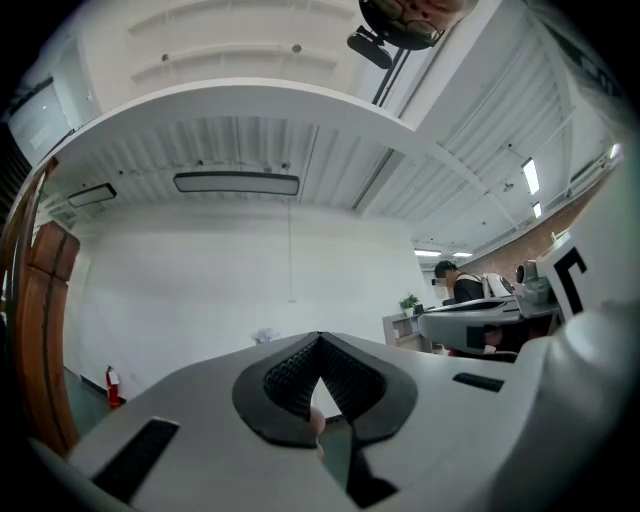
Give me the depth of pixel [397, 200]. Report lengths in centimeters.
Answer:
Depth: 215.6 centimeters.
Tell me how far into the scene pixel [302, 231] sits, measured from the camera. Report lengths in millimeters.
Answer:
That's 1871 millimeters.
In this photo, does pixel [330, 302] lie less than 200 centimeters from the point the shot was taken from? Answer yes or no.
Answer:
yes
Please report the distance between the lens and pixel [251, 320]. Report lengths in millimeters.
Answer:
Roughly 1288 millimeters.
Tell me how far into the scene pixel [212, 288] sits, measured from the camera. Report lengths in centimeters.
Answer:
Roughly 129.5 centimeters.
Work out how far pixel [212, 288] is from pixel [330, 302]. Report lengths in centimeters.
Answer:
I'd say 122.6 centimeters.
